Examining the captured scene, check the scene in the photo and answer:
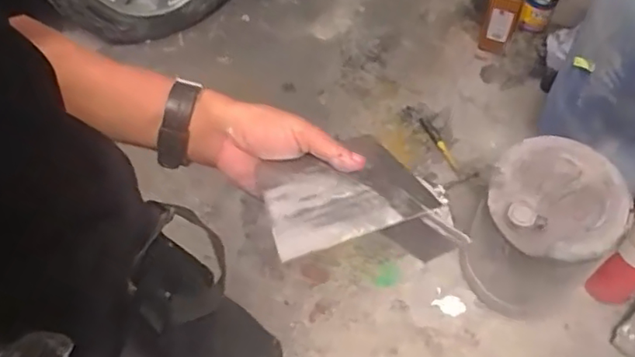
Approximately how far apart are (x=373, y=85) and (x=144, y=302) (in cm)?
168.9

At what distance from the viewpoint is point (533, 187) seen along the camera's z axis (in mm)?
1229

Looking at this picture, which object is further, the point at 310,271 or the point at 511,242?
the point at 310,271

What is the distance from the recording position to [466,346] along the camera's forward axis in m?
1.437

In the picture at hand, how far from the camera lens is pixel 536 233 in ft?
3.897

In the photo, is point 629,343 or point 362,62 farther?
point 362,62

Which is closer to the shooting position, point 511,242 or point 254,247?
point 511,242

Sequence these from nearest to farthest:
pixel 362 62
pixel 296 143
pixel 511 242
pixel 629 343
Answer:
1. pixel 296 143
2. pixel 511 242
3. pixel 629 343
4. pixel 362 62

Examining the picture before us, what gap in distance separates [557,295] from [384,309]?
0.468m

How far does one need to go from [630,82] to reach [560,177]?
244mm

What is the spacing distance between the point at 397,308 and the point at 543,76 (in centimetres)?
100.6

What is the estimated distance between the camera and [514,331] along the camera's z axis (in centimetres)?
143.3

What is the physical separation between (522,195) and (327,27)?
1.183 m

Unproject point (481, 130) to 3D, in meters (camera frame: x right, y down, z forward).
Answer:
(0.520, -0.152, 1.793)

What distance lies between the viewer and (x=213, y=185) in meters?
1.689

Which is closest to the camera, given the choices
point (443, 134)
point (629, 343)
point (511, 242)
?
point (511, 242)

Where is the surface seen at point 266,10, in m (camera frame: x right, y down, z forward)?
(-0.187, -0.627, 2.191)

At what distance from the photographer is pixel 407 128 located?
1.879 metres

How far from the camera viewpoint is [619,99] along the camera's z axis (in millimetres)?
1187

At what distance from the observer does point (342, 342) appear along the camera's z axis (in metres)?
1.475

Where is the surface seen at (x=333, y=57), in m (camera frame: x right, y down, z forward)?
(0.059, -0.429, 2.065)

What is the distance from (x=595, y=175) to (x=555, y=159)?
0.093 metres

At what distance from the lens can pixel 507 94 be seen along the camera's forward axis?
6.429 feet
